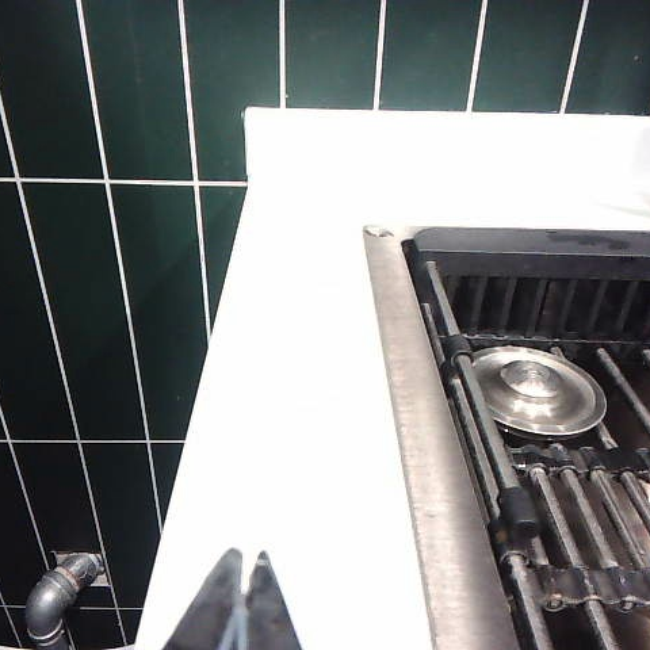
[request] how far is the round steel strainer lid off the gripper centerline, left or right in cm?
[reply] 14.2 cm right.
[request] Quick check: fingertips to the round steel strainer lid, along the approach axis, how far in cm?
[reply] About 23.5 cm.
